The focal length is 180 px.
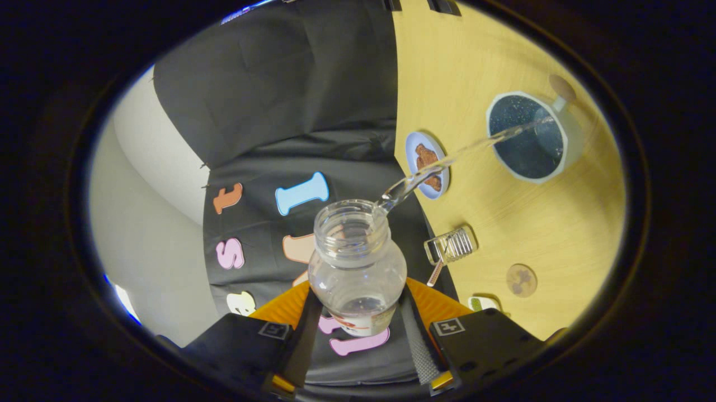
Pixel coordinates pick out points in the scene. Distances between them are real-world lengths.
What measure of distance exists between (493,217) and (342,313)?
0.312 m

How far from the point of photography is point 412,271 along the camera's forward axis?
0.653m

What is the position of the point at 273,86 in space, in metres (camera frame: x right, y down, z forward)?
(-0.423, -0.655, 0.594)

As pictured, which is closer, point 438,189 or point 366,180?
point 438,189

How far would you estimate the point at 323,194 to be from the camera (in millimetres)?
828

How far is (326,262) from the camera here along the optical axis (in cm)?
9.6

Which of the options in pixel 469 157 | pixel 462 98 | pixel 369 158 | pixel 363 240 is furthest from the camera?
pixel 369 158

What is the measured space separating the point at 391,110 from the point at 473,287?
98.0 centimetres

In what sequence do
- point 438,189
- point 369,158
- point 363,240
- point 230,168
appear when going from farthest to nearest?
point 230,168
point 369,158
point 438,189
point 363,240

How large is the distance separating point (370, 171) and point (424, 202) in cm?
32.5

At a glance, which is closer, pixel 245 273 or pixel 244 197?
pixel 245 273

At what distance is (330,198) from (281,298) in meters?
0.732

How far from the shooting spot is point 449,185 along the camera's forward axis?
0.402 meters

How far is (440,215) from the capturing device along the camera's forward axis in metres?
0.506

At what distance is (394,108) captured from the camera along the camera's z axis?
32.87 inches

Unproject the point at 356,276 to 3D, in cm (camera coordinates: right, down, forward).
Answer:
(-0.4, 4.4, 9.7)

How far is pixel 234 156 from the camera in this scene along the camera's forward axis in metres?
1.040

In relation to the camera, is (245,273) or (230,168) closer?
(245,273)

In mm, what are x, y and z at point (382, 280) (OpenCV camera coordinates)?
(11, 48, 100)

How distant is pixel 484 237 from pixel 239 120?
1.221 metres

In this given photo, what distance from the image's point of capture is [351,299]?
99mm

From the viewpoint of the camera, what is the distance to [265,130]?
2.892 ft

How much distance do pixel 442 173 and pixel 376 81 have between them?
66.5cm
